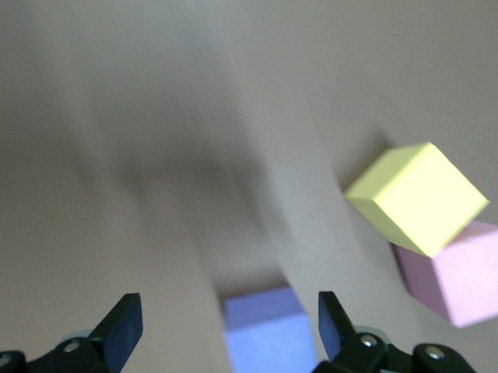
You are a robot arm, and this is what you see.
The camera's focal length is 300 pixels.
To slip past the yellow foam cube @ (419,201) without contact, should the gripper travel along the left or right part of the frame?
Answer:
Left.
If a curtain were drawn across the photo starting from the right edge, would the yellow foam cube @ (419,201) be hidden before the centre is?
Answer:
Yes.
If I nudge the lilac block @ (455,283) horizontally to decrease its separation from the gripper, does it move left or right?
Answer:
Left.
